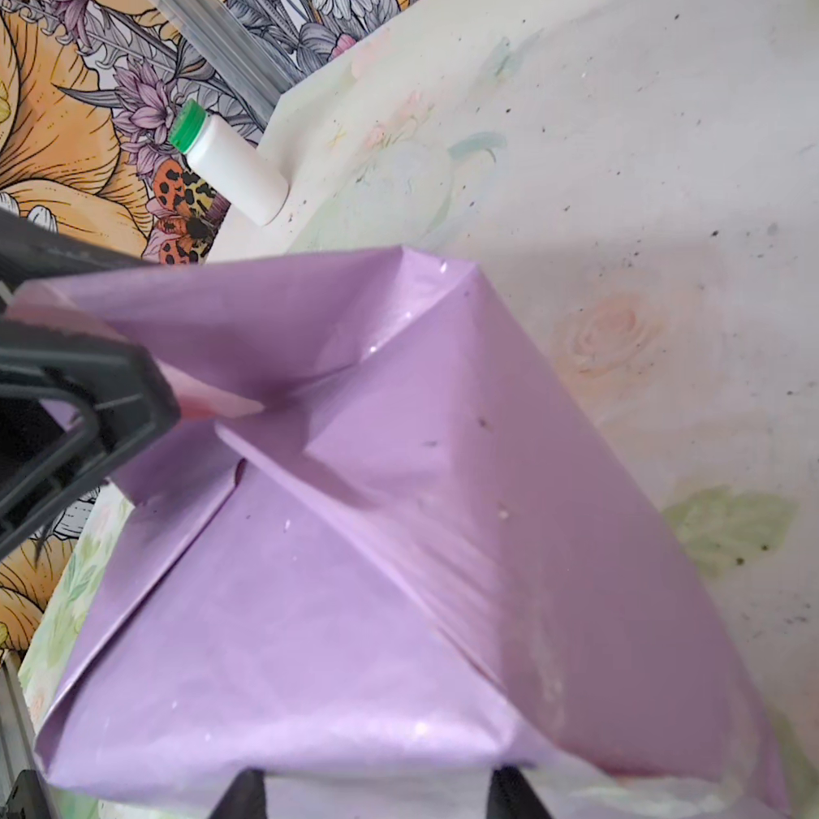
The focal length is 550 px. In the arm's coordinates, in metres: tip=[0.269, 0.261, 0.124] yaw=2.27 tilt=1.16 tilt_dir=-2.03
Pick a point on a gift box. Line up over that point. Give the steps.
Gift box: at (403, 598)
Where the gripper would land: (369, 800)
Offset right in the image: about 0.024 m
Offset up in the image: about 0.023 m
Image right, in the arm's axes = (cos(yaw), sin(yaw)) = (cos(2.27), sin(2.27)) = (-0.644, 0.765)
Image up, in the arm's axes = (-sin(yaw), cos(yaw)) = (-0.765, -0.644)
Move = offset right * image right + offset up * image up = 0.024 * (-0.644, 0.765) + 0.023 * (-0.765, -0.644) = (-0.033, 0.004) m
New position = tip + move = (0.269, 0.261) + (-0.033, 0.004) = (0.236, 0.265) m
Length of the move = sqrt((-0.033)^2 + 0.004^2) = 0.033 m
Lined up before the move (within 0.02 m)? 0.033 >= 0.02, so no
